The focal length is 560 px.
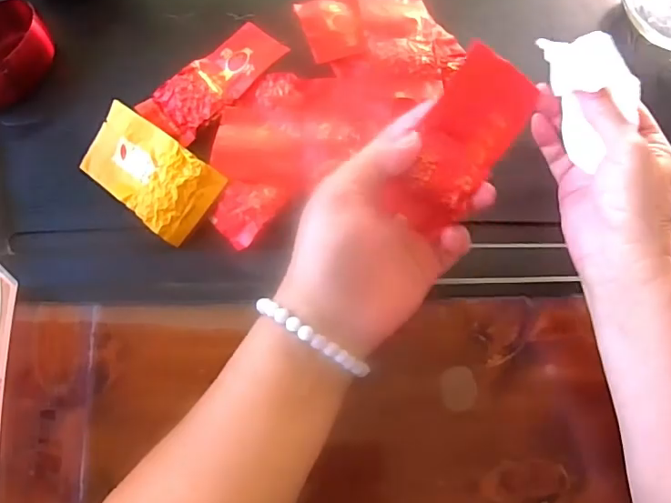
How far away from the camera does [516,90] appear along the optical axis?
0.304 m

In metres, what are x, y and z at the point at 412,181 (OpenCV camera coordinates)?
(0.041, -0.038, 0.300)

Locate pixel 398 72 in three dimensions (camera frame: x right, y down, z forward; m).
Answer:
(0.043, -0.126, 0.379)

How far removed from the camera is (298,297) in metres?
0.280

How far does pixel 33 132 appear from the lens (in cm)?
41.2

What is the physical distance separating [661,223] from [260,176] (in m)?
0.245

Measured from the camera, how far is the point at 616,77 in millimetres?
282

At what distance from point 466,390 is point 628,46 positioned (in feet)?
1.206

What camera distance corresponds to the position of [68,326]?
38.4cm

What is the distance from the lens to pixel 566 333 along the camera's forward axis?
0.341 metres

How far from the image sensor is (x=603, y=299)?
0.961 ft

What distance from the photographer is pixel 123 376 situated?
1.074 ft

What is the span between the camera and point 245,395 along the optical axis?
0.262 m

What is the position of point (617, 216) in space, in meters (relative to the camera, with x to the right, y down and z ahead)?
(0.151, -0.020, 0.276)
